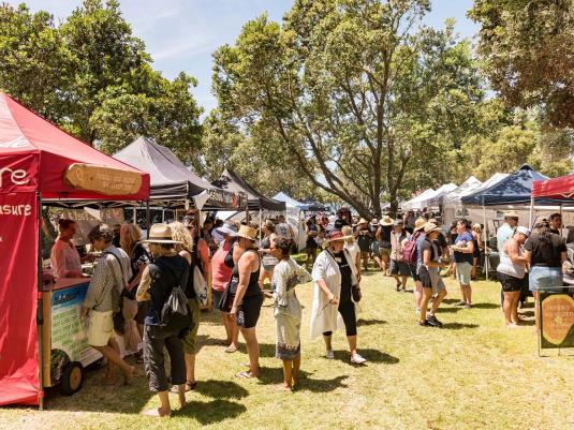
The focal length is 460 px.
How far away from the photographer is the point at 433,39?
21477mm

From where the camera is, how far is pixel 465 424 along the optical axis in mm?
4326

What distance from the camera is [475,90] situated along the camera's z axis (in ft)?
80.7

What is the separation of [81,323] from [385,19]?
59.0ft

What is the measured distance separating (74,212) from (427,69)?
675 inches

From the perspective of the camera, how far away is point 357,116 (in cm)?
2279

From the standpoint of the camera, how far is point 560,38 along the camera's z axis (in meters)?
9.90

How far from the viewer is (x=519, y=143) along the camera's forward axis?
1463 inches

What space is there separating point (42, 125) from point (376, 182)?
1863cm

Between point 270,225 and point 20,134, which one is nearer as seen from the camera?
point 20,134

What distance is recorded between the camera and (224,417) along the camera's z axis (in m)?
4.47

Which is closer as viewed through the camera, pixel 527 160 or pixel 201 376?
pixel 201 376

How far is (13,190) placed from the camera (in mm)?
4507

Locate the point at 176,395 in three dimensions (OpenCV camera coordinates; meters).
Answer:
(-1.22, 2.00, 5.05)

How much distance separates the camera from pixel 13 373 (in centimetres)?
454

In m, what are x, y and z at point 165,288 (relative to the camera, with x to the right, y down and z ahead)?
(-1.13, 0.69, 4.26)

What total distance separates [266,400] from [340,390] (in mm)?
880

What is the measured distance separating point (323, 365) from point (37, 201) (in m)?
3.95

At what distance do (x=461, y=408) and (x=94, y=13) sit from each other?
2369 cm

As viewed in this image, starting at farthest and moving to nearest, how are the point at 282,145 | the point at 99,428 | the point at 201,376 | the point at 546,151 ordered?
the point at 546,151
the point at 282,145
the point at 201,376
the point at 99,428

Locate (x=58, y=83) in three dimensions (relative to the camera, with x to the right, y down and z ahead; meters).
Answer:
(-9.47, -5.47, 18.90)

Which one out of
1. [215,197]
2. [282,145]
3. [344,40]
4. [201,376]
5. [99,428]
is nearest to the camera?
[99,428]

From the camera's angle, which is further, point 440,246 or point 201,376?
point 440,246
